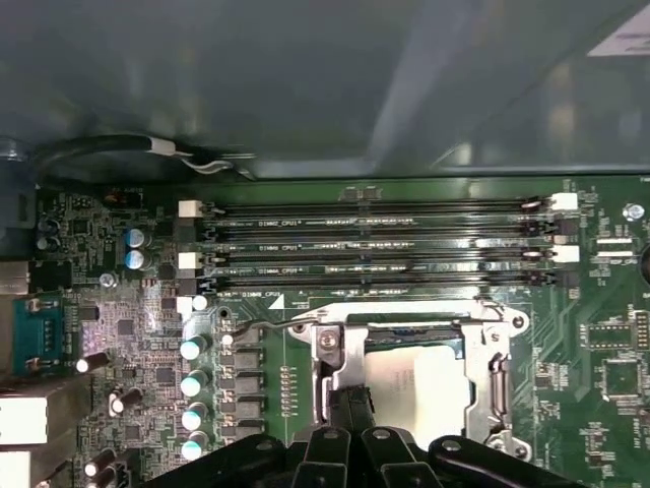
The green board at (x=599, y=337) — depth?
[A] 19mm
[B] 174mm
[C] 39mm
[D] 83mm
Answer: B
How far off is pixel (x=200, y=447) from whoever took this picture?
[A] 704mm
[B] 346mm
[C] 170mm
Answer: C
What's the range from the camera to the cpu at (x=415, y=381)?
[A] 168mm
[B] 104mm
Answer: A
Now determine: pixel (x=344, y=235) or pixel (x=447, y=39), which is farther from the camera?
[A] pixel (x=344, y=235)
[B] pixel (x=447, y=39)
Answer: A
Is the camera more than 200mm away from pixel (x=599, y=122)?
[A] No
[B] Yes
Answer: A
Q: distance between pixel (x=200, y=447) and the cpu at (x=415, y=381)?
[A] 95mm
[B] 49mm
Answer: A
